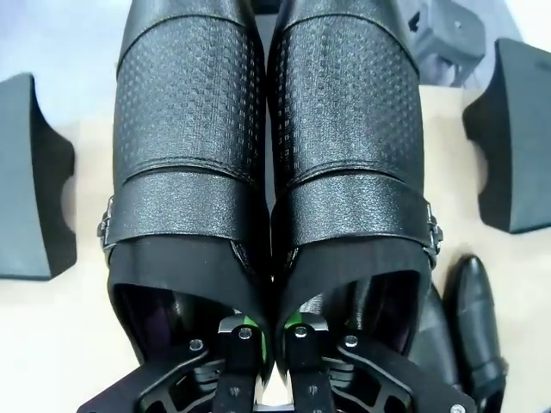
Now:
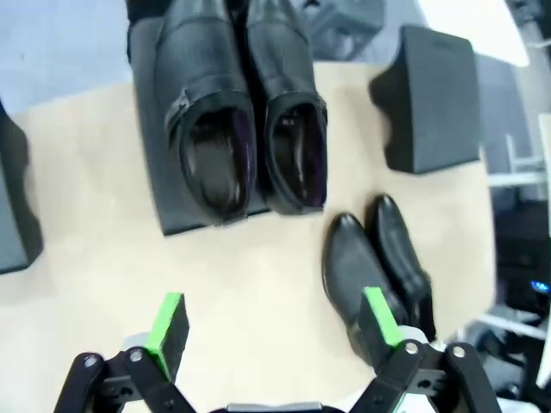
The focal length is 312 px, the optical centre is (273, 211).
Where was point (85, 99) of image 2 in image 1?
hidden
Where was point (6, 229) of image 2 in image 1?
[31, 238]
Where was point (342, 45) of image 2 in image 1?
[444, 73]
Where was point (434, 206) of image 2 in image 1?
[529, 273]
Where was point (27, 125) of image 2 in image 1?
[77, 135]
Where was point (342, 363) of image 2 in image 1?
out of view
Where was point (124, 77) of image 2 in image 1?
hidden
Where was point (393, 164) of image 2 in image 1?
[486, 218]
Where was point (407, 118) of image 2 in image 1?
[507, 160]
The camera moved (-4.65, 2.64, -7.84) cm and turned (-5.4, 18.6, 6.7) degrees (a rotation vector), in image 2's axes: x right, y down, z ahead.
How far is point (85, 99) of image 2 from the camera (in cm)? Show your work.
Same point in image 1: hidden, so can't triangulate
Depth by eye ≈ 35.9 cm
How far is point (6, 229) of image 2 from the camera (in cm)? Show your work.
Same point in image 1: (31, 238)
Lens distortion: too large to triangulate
Depth by eye ≈ 26.0 cm
